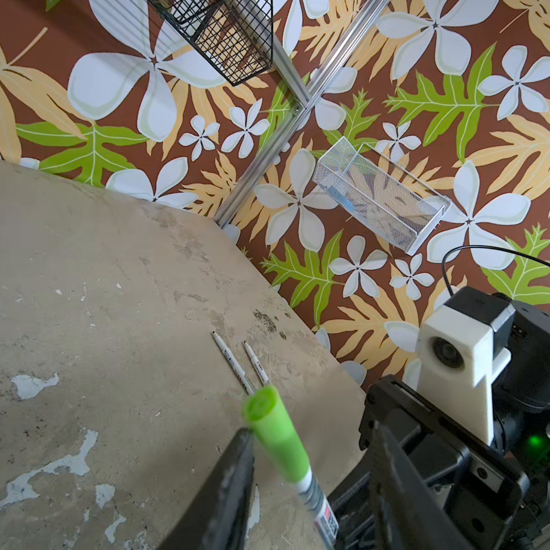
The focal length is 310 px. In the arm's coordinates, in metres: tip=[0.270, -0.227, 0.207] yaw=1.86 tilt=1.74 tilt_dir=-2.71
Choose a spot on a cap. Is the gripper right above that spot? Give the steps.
Cap: pixel (276, 431)
Spot straight below the gripper: (294, 466)
Offset right in the picture ≈ -0.012 m
Offset up in the picture ≈ -0.001 m
Picture right, in the arm's axes = (cos(yaw), sin(yaw)) = (cos(1.86), sin(1.86)) = (-0.285, 0.958)
Picture up, in the arm's axes = (-sin(yaw), cos(yaw)) = (-0.958, -0.285)
Move = offset right × picture right + offset up × picture up = -0.012 × (-0.285, 0.958) + (-0.001) × (-0.958, -0.285) = (0.004, -0.011) m
Target = tip + move = (0.270, -0.227) + (0.004, -0.011) = (0.274, -0.238) m
Length of the move = √(0.004² + (-0.011)²) = 0.012 m
Lined up (within 0.02 m)? 0.012 < 0.02, so yes
